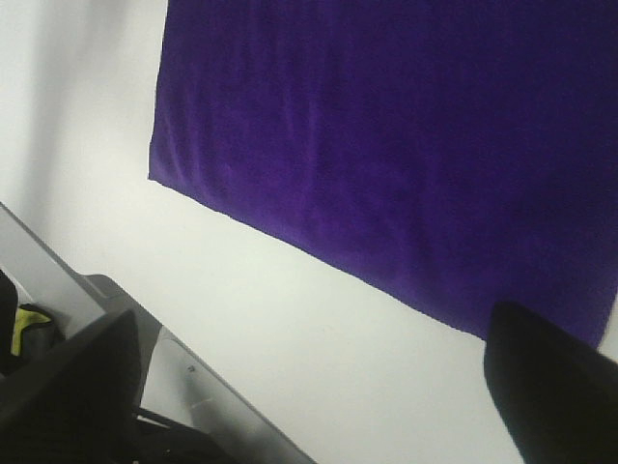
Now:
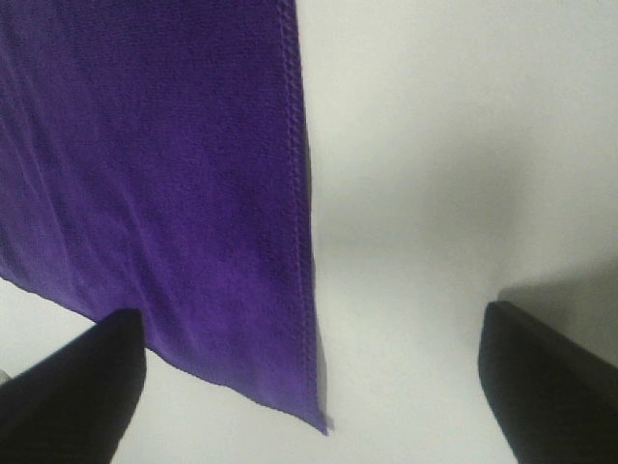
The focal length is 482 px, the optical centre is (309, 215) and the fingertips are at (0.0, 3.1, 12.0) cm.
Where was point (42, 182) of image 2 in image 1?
[309, 121]
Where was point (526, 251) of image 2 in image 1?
out of view
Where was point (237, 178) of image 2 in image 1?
[576, 170]
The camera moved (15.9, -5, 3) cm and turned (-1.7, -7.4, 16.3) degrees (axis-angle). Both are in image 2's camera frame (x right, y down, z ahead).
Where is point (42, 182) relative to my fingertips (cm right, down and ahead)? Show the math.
Match in image 1: (309, 121)
Lens distortion: small
Corrected for the turn = (309, 121) rotated by (1.7, 7.4, -16.3) degrees = (342, 101)
Parallax in x = 342 - 42 = 300 px
Pixels from centre = 342 - 309 = 33 px
Depth = (focal length · move right - pixels from centre · move ahead) / parallax = (482 · 15.9 - 33 · 3) / 300 = (7663.8 - 99) / 300 = 7564.8 / 300 = 25.2 cm
Right of the camera ≈ -13.8 cm
Down from the camera ≈ -1.7 cm
From the fingertips = (right, down, depth) - fingertips = (-13.8, -1.7, 25.2) - (0.0, 3.1, 12.0) = (-13.8, -4.8, 13.2) cm
Between the fingers? no
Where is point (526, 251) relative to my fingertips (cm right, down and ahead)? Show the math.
Match in image 1: out of view, so can't triangulate
Estimated depth ≈ 11.1 cm
Right of the camera = (x - centre x) · depth / focal length = (526 - 309) · 11.1 / 482 = 5.0 cm
Down from the camera = (y - centre y) · depth / focal length = (251 - 215) · 11.1 / 482 = 0.8 cm
From the fingertips = (right, down, depth) - fingertips = (5.0, 0.8, 11.1) - (0.0, 3.1, 12.0) = (5.0, -2.3, -0.9) cm
Between the fingers? no
